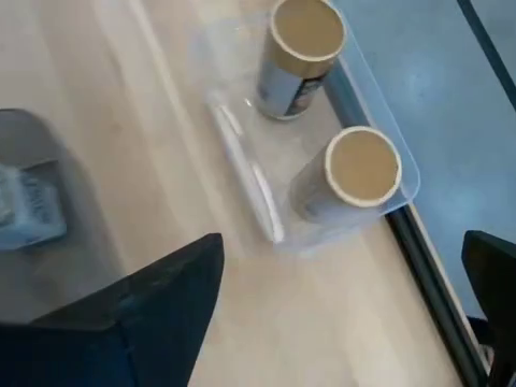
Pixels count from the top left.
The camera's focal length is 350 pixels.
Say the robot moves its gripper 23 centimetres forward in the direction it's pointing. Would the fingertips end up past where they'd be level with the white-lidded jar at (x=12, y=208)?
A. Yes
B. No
A

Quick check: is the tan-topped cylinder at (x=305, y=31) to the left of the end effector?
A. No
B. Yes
B

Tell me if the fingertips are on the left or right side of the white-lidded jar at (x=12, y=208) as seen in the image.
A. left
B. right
B

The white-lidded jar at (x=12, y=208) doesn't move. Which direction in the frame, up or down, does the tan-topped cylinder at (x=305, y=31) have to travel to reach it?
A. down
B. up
A

